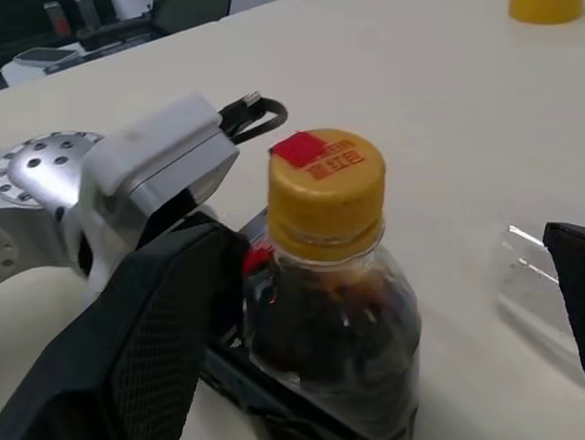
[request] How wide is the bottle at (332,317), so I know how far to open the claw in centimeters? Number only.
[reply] 5.0
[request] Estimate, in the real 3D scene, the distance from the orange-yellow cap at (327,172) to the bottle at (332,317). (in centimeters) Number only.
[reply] 4.1
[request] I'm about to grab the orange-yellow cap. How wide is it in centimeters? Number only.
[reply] 2.7
